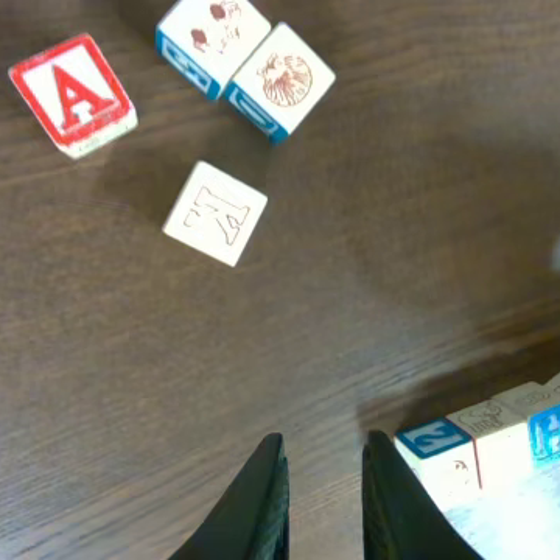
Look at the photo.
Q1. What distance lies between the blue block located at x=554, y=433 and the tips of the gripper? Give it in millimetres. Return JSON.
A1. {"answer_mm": 205}

